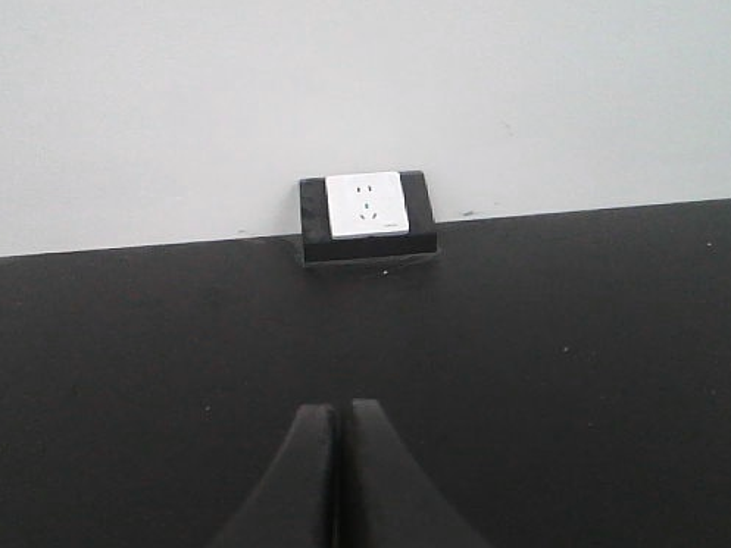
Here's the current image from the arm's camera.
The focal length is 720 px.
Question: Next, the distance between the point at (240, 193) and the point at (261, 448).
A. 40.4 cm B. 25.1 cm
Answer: A

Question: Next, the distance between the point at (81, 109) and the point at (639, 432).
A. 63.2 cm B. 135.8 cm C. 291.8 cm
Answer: A

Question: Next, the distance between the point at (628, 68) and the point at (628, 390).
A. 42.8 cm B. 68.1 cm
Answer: A

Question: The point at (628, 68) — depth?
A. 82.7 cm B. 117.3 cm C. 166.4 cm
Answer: A

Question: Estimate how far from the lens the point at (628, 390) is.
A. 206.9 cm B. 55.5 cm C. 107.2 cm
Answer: B

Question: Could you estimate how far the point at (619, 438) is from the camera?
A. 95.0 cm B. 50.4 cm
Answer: B

